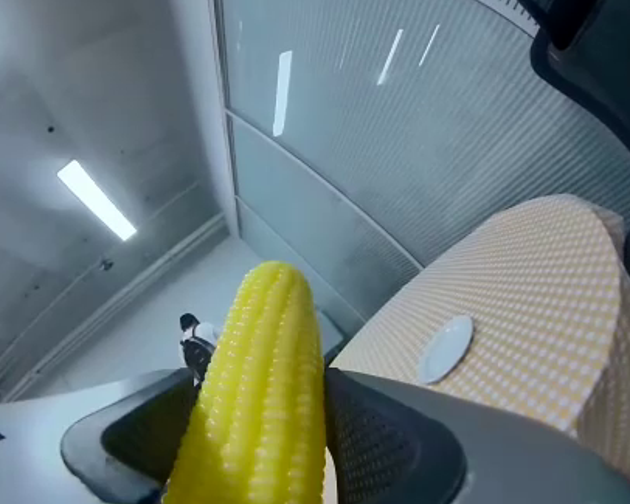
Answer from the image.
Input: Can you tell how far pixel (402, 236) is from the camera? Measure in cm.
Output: 126.7 centimetres.
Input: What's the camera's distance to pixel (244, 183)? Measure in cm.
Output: 213.2 centimetres.
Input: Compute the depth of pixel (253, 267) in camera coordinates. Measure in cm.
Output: 340.3 centimetres.
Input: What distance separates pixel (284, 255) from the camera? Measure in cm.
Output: 262.0 centimetres.
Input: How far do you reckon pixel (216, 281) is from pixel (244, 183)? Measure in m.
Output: 1.735 metres.
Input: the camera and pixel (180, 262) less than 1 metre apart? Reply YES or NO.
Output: NO.
